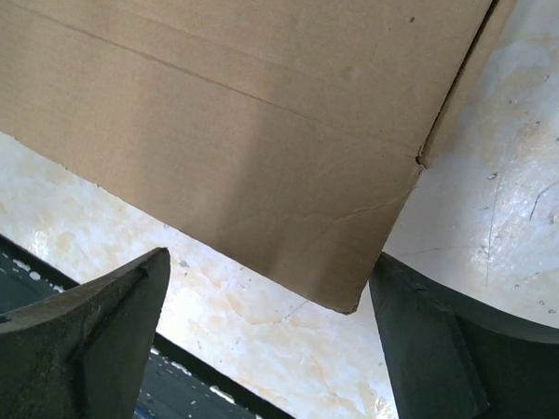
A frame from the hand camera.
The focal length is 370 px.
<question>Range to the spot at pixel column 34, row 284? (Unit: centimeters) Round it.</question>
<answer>roughly 31 centimeters</answer>
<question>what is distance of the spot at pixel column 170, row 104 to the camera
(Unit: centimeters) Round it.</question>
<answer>roughly 14 centimeters</answer>
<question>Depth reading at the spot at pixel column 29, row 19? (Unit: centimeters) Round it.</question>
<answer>roughly 15 centimeters</answer>
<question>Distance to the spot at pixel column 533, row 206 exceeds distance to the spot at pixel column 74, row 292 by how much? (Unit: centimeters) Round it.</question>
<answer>roughly 7 centimeters</answer>
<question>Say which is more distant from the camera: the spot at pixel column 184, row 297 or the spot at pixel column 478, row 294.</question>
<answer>the spot at pixel column 184, row 297</answer>
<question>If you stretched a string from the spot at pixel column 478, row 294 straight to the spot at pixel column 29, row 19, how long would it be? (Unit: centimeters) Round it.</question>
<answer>roughly 24 centimeters</answer>
